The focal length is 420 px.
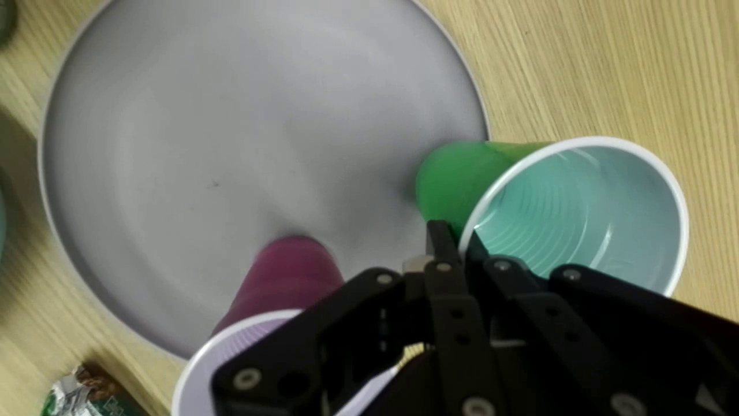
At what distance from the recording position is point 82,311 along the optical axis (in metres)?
0.272

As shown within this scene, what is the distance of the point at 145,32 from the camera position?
0.235 metres

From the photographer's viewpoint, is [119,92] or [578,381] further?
[119,92]

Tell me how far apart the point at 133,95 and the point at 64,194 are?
0.072 metres

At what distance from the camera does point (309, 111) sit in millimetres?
262

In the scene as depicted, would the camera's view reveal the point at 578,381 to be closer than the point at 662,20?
Yes

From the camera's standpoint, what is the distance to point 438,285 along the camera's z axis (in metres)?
0.120

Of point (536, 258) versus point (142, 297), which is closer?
point (536, 258)

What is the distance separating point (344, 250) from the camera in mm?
290

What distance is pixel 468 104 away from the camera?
0.902 ft

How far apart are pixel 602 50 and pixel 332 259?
0.228m

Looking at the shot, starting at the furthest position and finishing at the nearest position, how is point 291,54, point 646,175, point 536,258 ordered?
1. point 291,54
2. point 536,258
3. point 646,175

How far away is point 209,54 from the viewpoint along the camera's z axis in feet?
0.799

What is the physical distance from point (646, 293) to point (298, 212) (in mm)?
205

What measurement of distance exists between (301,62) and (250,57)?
1.16 inches

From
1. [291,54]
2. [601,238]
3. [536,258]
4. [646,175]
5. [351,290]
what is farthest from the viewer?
[291,54]

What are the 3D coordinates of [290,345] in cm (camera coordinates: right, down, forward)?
(-1.9, 3.1, 9.6)

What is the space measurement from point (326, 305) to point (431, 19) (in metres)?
0.206

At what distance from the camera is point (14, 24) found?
22.5cm

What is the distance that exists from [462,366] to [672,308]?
65 millimetres

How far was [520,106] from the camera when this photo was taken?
28.5 cm

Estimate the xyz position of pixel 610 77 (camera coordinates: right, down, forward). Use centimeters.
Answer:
(16.3, -8.9, 29.0)

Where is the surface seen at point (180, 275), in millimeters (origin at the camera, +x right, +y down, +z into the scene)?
(-124, 44, 275)
